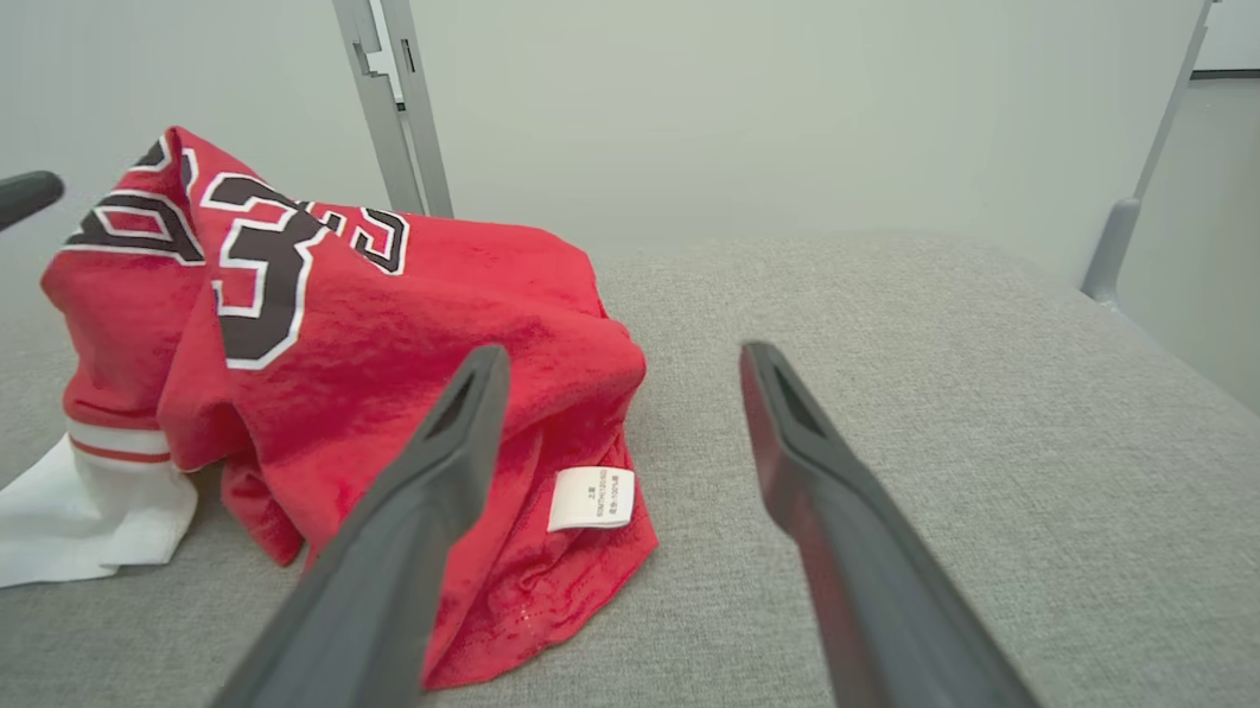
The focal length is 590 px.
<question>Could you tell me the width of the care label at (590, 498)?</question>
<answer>3.0 cm</answer>
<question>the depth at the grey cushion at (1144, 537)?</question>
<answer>21.5 cm</answer>
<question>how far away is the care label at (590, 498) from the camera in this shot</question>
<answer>21.7 cm</answer>
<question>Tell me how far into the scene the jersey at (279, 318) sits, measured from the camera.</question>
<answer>19.4 cm</answer>
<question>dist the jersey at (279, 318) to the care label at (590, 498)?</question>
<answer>12.5 cm</answer>
